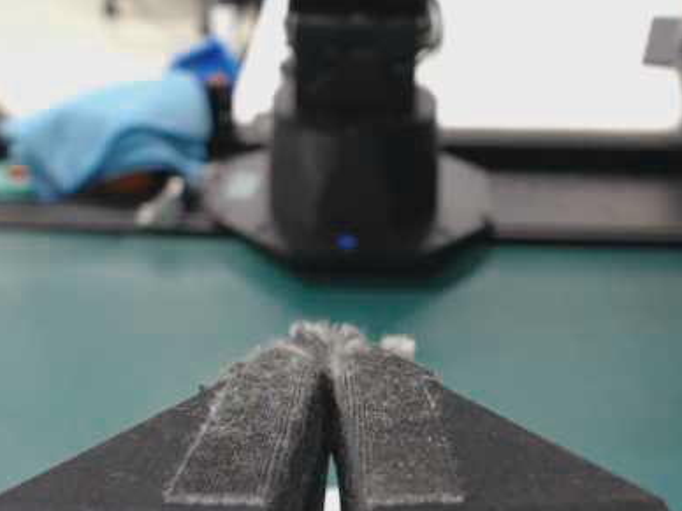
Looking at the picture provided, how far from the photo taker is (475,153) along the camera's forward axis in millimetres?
984

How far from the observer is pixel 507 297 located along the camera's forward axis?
76.5cm

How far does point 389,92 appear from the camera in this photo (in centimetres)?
75.9

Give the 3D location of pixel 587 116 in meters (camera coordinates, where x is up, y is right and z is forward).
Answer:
(0.131, 0.233, 1.084)

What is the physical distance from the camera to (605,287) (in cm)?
78.2

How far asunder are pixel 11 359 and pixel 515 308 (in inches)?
12.61

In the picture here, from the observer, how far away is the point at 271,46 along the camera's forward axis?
1.20 m

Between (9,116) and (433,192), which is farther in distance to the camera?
(9,116)

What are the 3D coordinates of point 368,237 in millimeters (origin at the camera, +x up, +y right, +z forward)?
(12, 19, 787)

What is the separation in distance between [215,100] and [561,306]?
377 mm

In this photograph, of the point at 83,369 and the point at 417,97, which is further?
the point at 417,97

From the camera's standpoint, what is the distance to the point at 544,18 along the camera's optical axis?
4.494 feet

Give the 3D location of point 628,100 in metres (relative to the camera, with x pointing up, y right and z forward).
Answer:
(0.151, 0.281, 1.123)

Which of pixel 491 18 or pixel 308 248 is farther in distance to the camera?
pixel 491 18

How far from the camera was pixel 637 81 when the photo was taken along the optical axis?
1179mm

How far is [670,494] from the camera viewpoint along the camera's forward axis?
58.7 cm

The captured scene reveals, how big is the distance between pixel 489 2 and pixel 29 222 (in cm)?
77.9

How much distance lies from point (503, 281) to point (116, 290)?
10.25 inches

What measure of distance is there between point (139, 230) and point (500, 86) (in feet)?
1.53

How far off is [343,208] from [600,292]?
18.3 centimetres

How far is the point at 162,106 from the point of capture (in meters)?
0.87

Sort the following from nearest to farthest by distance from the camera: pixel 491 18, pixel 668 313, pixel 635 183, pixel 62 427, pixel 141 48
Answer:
pixel 62 427 < pixel 668 313 < pixel 635 183 < pixel 491 18 < pixel 141 48

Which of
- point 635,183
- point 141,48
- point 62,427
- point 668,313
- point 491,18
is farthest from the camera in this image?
point 141,48
